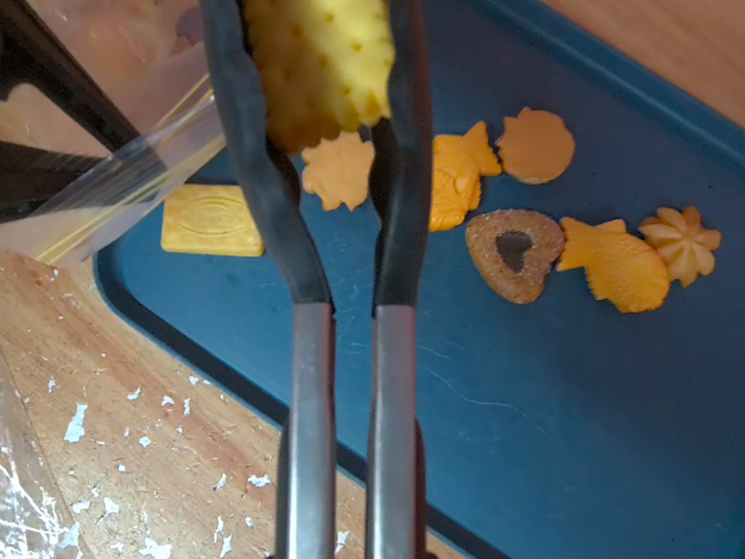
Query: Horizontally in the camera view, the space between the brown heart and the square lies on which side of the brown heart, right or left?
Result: Left.
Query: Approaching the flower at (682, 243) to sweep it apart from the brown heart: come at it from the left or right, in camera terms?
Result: Left.
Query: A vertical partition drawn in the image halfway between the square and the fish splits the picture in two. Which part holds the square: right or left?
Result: Left.
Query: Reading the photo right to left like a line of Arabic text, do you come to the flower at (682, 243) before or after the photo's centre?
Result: Before.
